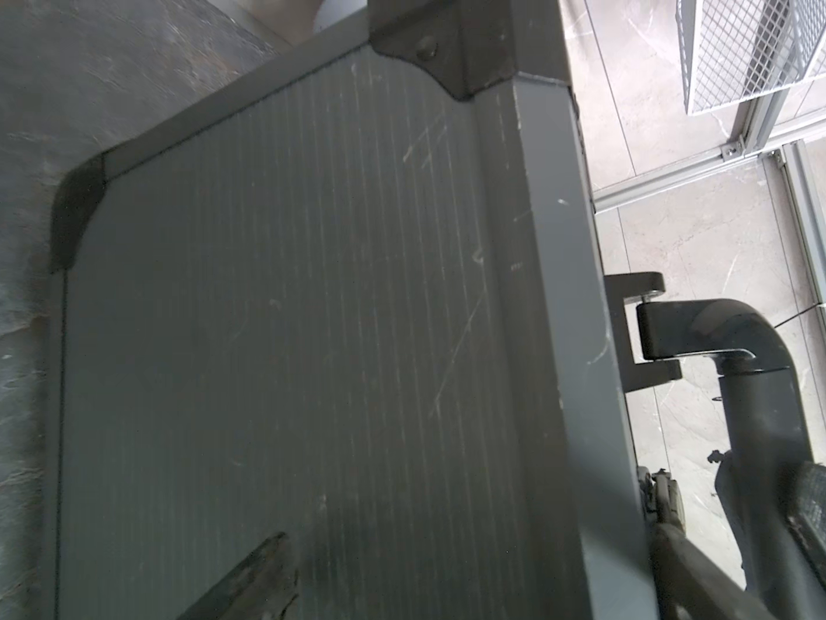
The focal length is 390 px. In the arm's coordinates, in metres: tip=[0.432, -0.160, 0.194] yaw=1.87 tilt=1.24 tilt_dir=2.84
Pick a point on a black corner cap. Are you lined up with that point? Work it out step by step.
Black corner cap: pixel (80, 193)
Where the gripper would land if it went straight down: (468, 560)
Gap right in the picture: about -0.072 m
Gap up in the picture: about 0.120 m
Picture right, in the arm's axes = (cos(yaw), sin(yaw)) = (cos(1.87), sin(1.87)) = (-0.295, 0.956)
Picture up, in the arm's axes = (-sin(yaw), cos(yaw)) = (-0.956, -0.295)
Move = gap right * picture right + gap up * picture up = -0.072 * (-0.295, 0.956) + 0.120 * (-0.956, -0.295) = (-0.093, -0.104) m
Target = tip + move = (0.432, -0.160) + (-0.093, -0.104) = (0.339, -0.264) m
Distance to move = sqrt((-0.093)^2 + (-0.104)^2) = 0.140 m
Lined up (within 0.02 m)? 0.140 >= 0.02, so no
